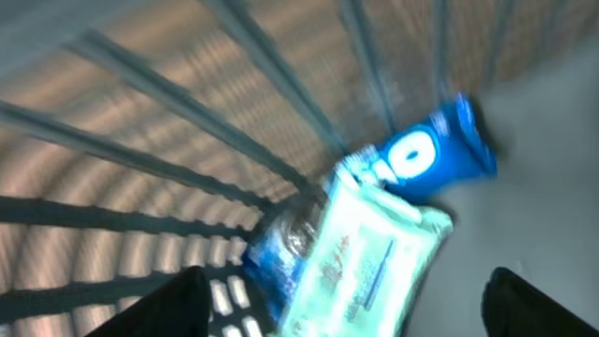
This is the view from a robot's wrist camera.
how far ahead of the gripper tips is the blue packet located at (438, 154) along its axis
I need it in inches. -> 6.3
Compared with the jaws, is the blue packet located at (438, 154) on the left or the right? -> right
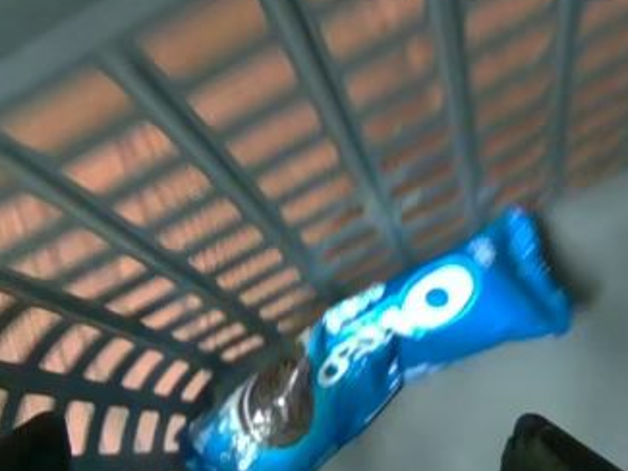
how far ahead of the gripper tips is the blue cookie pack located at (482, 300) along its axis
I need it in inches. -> 6.0
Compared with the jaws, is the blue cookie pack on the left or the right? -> right
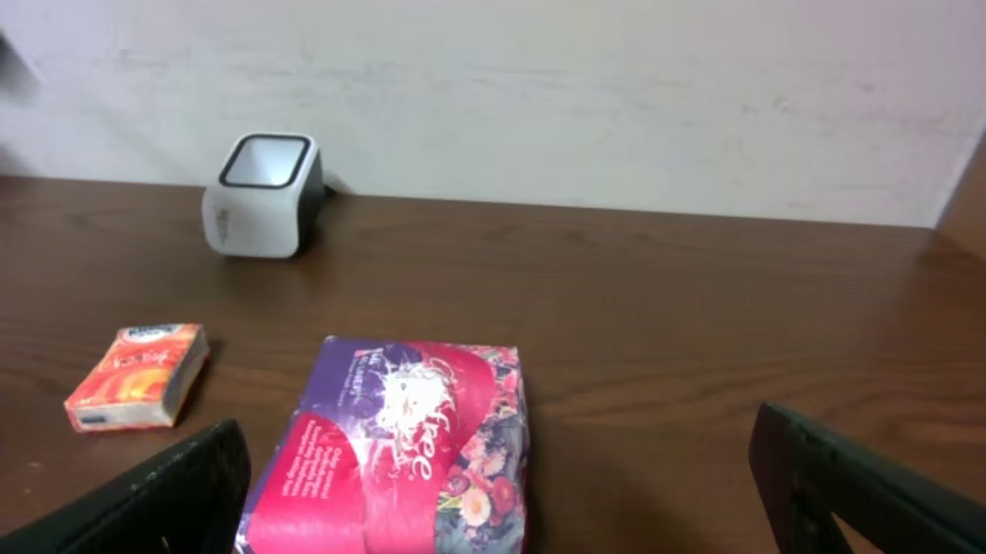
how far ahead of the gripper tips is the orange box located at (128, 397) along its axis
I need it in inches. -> 5.9
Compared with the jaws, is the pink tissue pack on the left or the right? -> left
